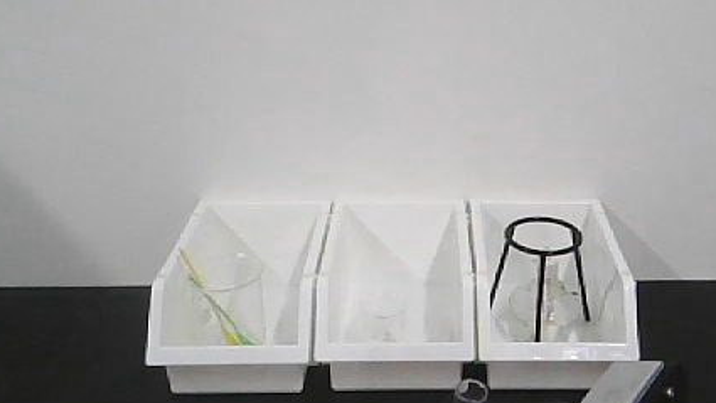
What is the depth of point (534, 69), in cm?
91.5
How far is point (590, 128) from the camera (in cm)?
94.2
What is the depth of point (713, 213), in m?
0.992
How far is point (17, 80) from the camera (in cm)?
91.8
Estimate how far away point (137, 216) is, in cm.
98.5
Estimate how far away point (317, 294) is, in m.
0.806
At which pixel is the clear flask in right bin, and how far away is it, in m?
(516, 314), 0.941 m
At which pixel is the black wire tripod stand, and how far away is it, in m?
(511, 243), 0.981 m
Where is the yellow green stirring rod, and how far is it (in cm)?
(231, 329), 90.1 cm
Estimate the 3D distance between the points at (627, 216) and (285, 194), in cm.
40.5
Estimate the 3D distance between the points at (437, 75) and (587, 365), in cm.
35.2
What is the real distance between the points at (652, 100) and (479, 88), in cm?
19.5
